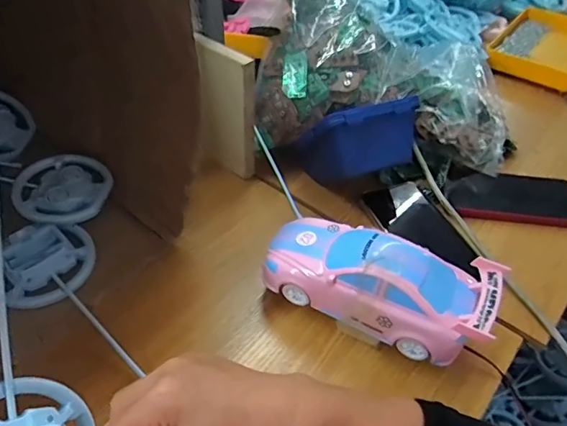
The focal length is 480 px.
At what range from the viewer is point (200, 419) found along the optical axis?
0.282 meters

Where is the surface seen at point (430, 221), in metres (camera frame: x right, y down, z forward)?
(0.173, 0.010, 0.570)

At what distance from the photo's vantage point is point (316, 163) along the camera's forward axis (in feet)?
1.922

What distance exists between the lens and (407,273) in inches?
16.02

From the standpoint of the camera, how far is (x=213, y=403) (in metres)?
0.288

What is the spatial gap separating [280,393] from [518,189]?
43.2 cm

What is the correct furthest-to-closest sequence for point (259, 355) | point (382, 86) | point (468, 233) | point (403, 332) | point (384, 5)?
1. point (384, 5)
2. point (382, 86)
3. point (468, 233)
4. point (259, 355)
5. point (403, 332)

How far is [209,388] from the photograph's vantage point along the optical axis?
0.294 m

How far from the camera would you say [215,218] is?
57.2cm

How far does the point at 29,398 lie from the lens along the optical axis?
1.044 feet

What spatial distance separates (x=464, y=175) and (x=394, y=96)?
140mm

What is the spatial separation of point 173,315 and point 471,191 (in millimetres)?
406

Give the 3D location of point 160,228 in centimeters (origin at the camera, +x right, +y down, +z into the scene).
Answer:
(-13.4, 1.7, 52.6)

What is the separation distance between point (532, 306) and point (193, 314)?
332mm

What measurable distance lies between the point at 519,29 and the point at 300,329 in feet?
2.297

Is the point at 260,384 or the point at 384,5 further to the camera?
the point at 384,5

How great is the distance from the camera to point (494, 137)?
1.982ft

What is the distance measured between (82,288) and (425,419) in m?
0.336

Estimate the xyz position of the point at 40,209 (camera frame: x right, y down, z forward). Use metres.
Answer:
(-0.258, -0.004, 0.516)

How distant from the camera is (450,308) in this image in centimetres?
40.0

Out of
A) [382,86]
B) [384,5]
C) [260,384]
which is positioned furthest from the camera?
[384,5]

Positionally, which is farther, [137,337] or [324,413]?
[137,337]

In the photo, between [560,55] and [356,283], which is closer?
[356,283]
